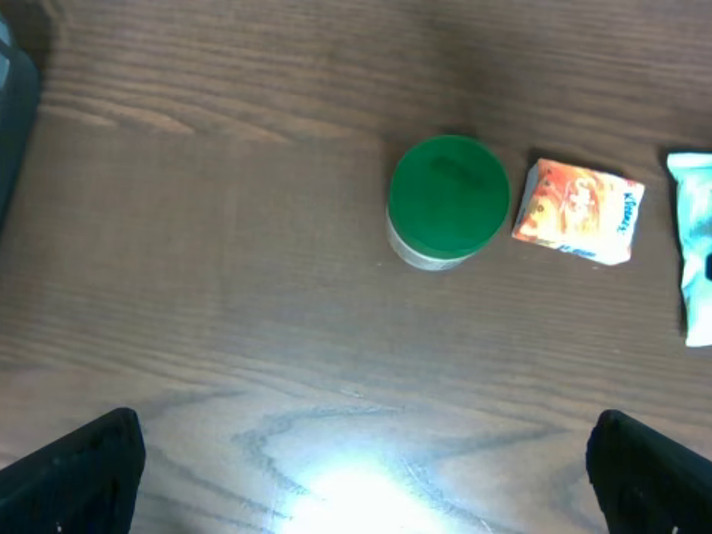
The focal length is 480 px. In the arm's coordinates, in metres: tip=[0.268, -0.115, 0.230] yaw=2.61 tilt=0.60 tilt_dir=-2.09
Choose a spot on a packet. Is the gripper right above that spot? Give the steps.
Packet: at (576, 217)
Spot straight below the gripper: (361, 364)
Error right in the image ≈ 0.136 m
Error up in the image ≈ 0.098 m
Image right, in the arm's axes = (cos(yaw), sin(yaw)) = (cos(2.61), sin(2.61)) = (-0.862, 0.507)
Image up, in the arm's axes = (-sin(yaw), cos(yaw)) = (-0.507, -0.862)
Move = error right · image right + error up · image up = 0.136 · (-0.862, 0.507) + 0.098 · (-0.507, -0.862) = (-0.167, -0.016) m
Goal = tip + move = (0.268, -0.115) + (-0.167, -0.016) = (0.101, -0.131) m
Length of the move = √((-0.167)² + (-0.016)²) = 0.168 m
Lined up (within 0.02 m)? 0.168 ≥ 0.02, so no
